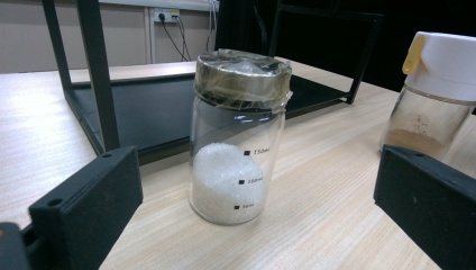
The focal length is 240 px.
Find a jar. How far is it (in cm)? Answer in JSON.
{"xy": [238, 140], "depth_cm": 15.4}
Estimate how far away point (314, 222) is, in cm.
20.1
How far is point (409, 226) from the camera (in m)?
0.078
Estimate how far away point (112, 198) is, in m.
0.072
